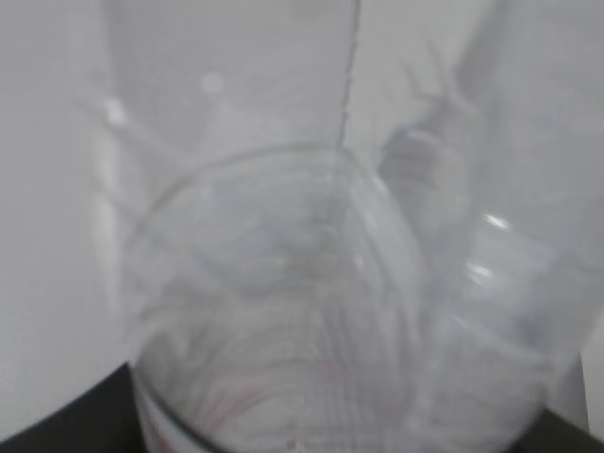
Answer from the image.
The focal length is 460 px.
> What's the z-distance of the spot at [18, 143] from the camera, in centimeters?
27.8
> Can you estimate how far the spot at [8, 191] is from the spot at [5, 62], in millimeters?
83
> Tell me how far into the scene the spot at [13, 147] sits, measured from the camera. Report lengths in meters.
0.276
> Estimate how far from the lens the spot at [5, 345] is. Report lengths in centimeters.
24.4
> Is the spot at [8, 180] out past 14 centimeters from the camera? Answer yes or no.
yes
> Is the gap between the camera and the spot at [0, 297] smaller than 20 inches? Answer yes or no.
yes
